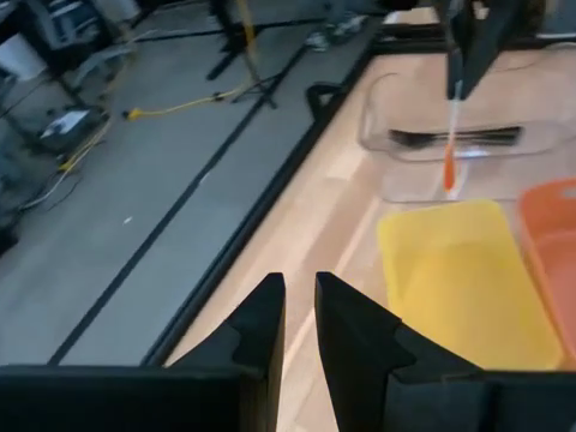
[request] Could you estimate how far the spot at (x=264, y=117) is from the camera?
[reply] 2.429 metres
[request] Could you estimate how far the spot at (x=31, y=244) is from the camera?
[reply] 2.350 metres
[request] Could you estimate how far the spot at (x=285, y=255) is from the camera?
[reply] 0.559 metres
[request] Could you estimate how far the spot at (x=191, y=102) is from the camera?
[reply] 2.876 metres
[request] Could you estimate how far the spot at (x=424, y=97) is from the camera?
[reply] 0.683 metres
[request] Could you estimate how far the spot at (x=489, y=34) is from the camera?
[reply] 0.275 metres
